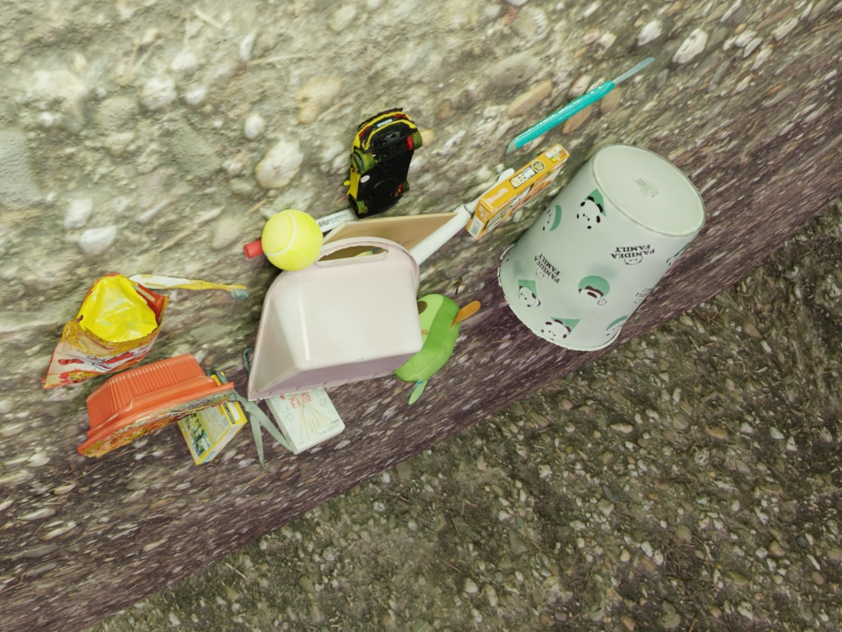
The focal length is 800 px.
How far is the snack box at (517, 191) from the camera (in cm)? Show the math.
Opposite edges: (466, 227), (566, 150)
Real size across the view ~ 16.9 cm
Apparent size = sqrt((566 - 466)**2 + (227 - 150)**2) = 126 px
Distance = focal length * real size / apparent size = 800 * 16.9 / 126 = 107.3 cm
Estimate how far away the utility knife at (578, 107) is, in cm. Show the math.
Opposite edges: (505, 149), (654, 58)
Real size across the view ~ 21.3 cm
Apparent size = sqrt((654 - 505)**2 + (149 - 58)**2) = 175 px
Distance = focal length * real size / apparent size = 800 * 21.3 / 175 = 97.4 cm
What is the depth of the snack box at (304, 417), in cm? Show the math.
Opposite edges: (284, 394), (312, 447)
Real size across the view ~ 9.2 cm
Apparent size = sqrt((312 - 284)**2 + (447 - 394)**2) = 60 px
Distance = focal length * real size / apparent size = 800 * 9.2 / 60 = 122.7 cm
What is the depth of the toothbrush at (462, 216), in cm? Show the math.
Opposite edges: (413, 259), (513, 170)
Real size across the view ~ 18.3 cm
Apparent size = sqrt((513 - 413)**2 + (259 - 170)**2) = 134 px
Distance = focal length * real size / apparent size = 800 * 18.3 / 134 = 109.3 cm
